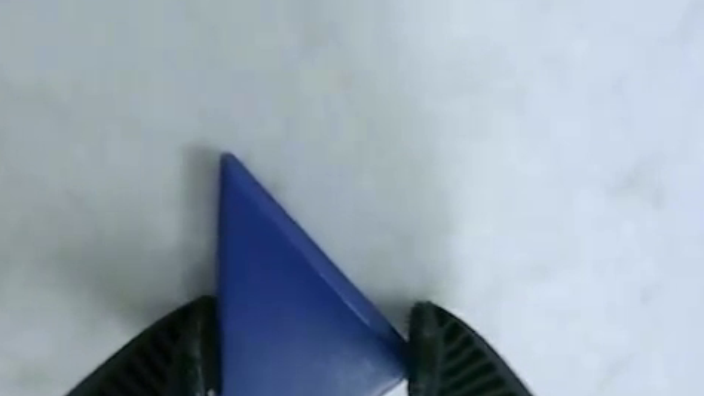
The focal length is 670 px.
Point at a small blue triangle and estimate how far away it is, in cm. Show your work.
Position in the image: (287, 327)
Opposite edges: (218, 331), (398, 335)
Apparent size = sqrt((398 - 218)^2 + (335 - 331)^2) = 180 px
Actual size ≈ 3.1 cm
Distance from the camera = focal length * actual size / apparent size = 670 * 3.1 / 180 = 11.5 cm
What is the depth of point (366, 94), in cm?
10.1
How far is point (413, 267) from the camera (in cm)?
11.3
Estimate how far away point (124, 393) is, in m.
0.10
